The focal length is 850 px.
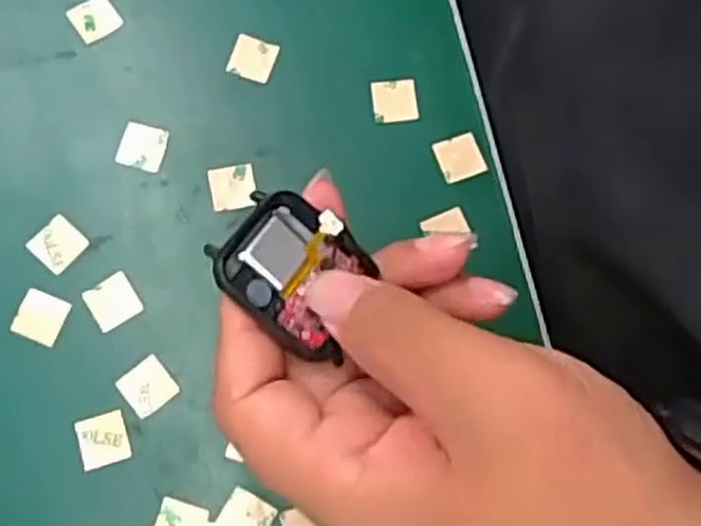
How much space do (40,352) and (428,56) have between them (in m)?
0.17

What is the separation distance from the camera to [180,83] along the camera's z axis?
0.30 metres

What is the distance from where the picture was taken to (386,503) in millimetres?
208

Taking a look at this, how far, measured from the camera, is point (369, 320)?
0.22m

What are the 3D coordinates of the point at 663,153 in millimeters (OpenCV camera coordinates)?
(89, -32, 254)

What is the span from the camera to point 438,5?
313 mm

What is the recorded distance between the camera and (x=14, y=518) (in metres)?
0.26

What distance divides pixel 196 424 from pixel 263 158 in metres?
0.09

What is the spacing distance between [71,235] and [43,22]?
0.262 ft

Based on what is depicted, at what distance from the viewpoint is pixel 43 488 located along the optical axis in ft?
0.87

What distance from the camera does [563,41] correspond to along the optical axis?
0.28 metres

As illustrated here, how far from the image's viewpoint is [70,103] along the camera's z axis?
0.957 ft

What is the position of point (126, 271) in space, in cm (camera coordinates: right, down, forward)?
(-7.7, 0.3, 28.2)

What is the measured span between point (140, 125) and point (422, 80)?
10.2 centimetres

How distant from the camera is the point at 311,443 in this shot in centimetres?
21.4

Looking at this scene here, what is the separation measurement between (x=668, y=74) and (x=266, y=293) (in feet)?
0.44

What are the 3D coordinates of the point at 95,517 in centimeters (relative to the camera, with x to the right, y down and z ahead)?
(-8.2, 8.0, 26.4)

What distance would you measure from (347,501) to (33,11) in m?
0.21
